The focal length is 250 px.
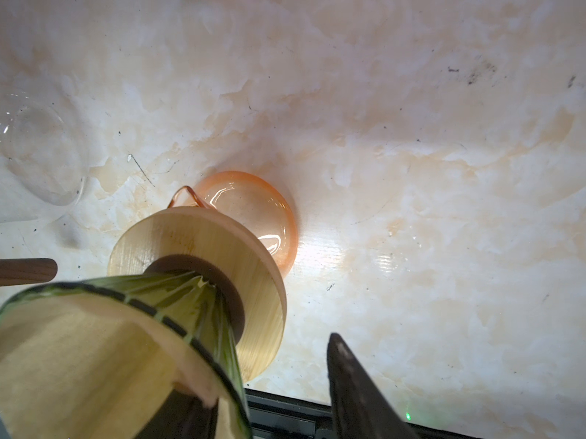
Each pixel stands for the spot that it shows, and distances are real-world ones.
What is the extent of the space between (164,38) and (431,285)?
282 mm

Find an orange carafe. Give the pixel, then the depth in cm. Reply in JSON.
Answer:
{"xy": [258, 213], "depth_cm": 21.0}

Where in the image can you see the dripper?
[197, 300]

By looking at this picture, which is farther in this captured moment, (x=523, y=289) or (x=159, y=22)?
(x=523, y=289)

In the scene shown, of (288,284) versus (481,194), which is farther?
(288,284)

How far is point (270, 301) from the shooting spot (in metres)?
0.120

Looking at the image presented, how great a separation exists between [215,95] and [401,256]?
7.58 inches

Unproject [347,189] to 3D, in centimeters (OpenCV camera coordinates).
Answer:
(4.2, -2.3, 19.8)

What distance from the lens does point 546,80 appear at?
164 millimetres

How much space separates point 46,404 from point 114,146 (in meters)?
0.191

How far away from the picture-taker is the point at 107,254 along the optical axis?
0.249 metres

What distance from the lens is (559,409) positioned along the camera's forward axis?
235 mm

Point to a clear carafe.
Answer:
(38,160)

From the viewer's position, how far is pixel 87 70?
0.631 feet

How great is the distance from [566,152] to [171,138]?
285mm

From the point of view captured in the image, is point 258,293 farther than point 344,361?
Yes

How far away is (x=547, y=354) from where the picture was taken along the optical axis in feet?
0.725

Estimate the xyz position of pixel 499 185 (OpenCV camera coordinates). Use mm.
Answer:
(144, -23, 185)

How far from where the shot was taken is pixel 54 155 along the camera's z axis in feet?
0.724

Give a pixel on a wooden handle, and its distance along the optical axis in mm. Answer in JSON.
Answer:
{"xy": [12, 271], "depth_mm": 191}

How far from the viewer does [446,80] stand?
169mm
